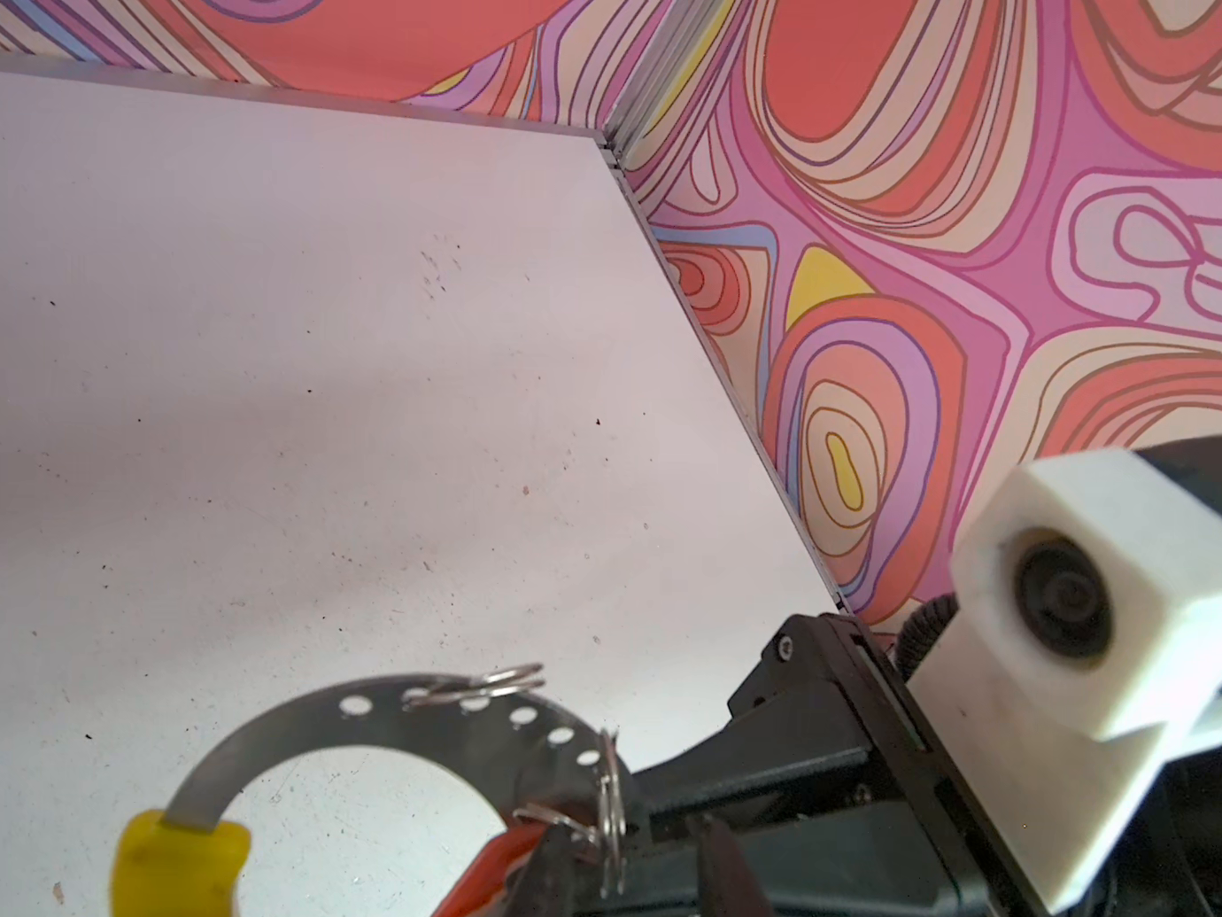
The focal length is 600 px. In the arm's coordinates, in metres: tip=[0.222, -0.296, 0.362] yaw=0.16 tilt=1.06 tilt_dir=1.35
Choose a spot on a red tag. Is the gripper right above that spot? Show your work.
Red tag: at (483, 883)
Where the gripper would land: (589, 865)
Gap right in the image ≈ -0.013 m
Gap up in the image ≈ -0.002 m
Image right, in the arm's axes = (cos(yaw), sin(yaw)) = (cos(0.16), sin(0.16)) = (0.987, 0.159)
Image up, in the arm's axes = (-sin(yaw), cos(yaw)) = (-0.159, 0.987)
Move = gap right · image right + gap up · image up = -0.013 · (0.987, 0.159) + (-0.002) · (-0.159, 0.987) = (-0.013, -0.004) m
Goal = tip + move = (0.222, -0.296) + (-0.013, -0.004) = (0.209, -0.300) m
Length of the move = √((-0.013)² + (-0.004)²) = 0.014 m
Lined up (within 0.02 m)? 0.014 < 0.02, so yes
